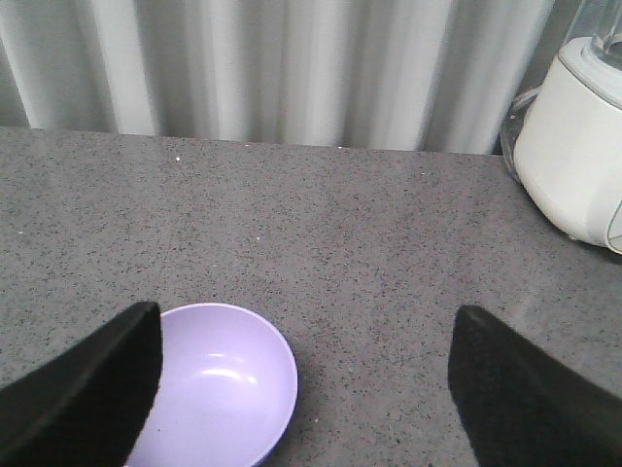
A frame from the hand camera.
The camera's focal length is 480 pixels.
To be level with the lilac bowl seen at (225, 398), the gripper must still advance 19.8 cm.
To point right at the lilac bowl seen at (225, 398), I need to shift 6.2 cm to the left and 19.4 cm down.
